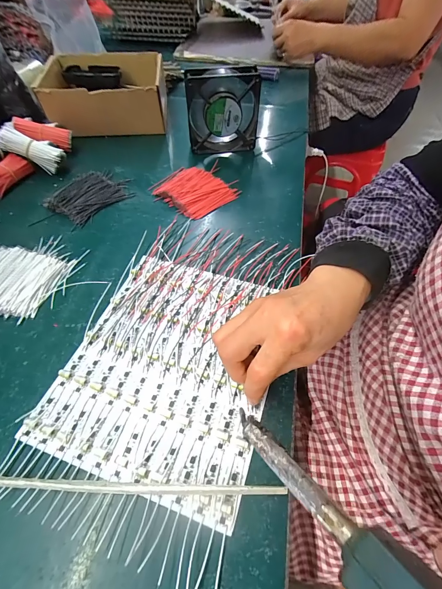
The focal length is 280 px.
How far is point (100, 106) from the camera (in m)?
0.54
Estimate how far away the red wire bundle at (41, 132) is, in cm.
50.2
